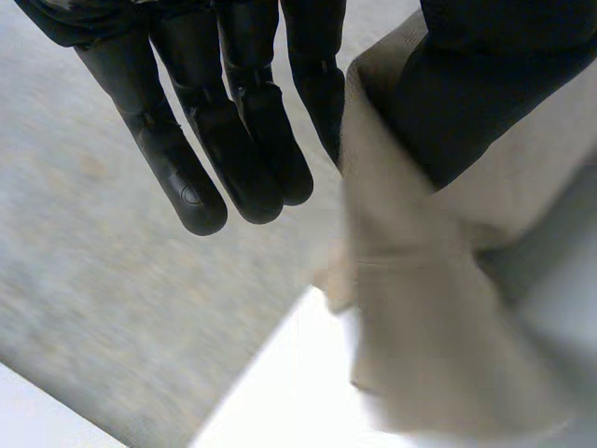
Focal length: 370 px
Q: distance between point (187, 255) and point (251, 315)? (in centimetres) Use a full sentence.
As the crow flies, point (187, 255) to point (251, 315) is 15.0 cm.
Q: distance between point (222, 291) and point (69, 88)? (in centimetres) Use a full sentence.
As the crow flies, point (222, 291) to point (69, 88) is 41.3 cm.
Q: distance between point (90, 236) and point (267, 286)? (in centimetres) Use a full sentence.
As the crow flies, point (90, 236) to point (267, 286) is 29.9 cm.
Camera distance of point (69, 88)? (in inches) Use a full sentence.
The z-distance from the camera to point (69, 88) is 23.0 in.
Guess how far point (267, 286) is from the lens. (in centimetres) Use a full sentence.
Looking through the camera, point (267, 286) is about 63.8 cm away.
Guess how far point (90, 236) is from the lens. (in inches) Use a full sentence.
Along the camera's viewing axis, point (90, 236) is 23.2 in out.
